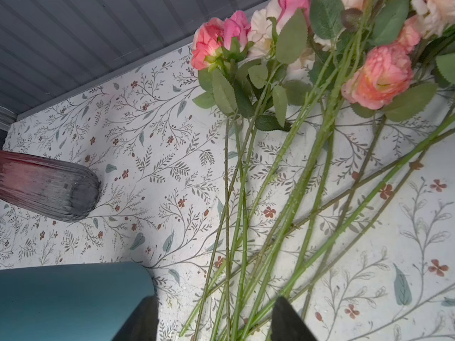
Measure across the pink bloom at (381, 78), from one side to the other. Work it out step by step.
Real span ≈ 4.9 cm
Edge pixels: (364, 65), (400, 93)
Apparent span = √((400 - 364)² + (93 - 65)²) = 46 px
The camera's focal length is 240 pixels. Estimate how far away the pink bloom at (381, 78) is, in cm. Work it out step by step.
Distance = focal length · real span / apparent span = 240 · 4.9 / 46 = 25.6 cm
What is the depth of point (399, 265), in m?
0.237
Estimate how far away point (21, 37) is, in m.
0.514
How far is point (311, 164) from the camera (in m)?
0.288
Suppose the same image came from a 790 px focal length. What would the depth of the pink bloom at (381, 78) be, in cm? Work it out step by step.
Distance = focal length · real span / apparent span = 790 · 4.9 / 46 = 84.2 cm
